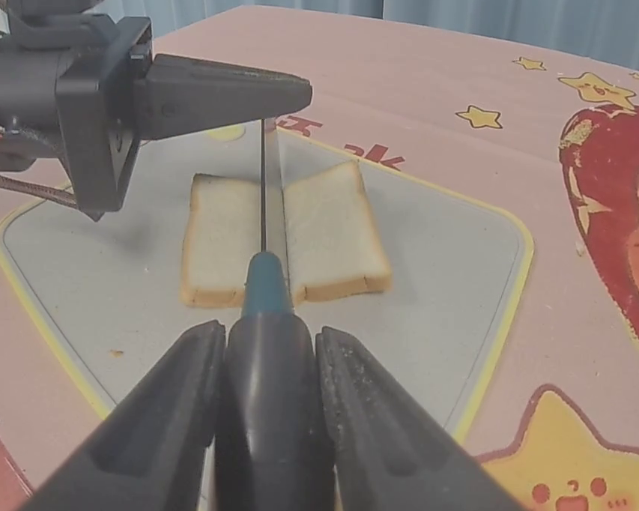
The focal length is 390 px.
[request] Camera-to-spot at pixel <467, 282> range? A rough figure will do. Write numbers in words.
[reply] Seven inches.
[request] Does the camera see the spot at pixel <64, 45> from a shorter distance than the spot at pixel <571, 290>? Reply YES or NO.
[reply] YES.
[request] Now find how far the spot at pixel <64, 45> is from the spot at pixel <467, 282>. A rough figure will do. Write numbers in words.
[reply] Eight inches.
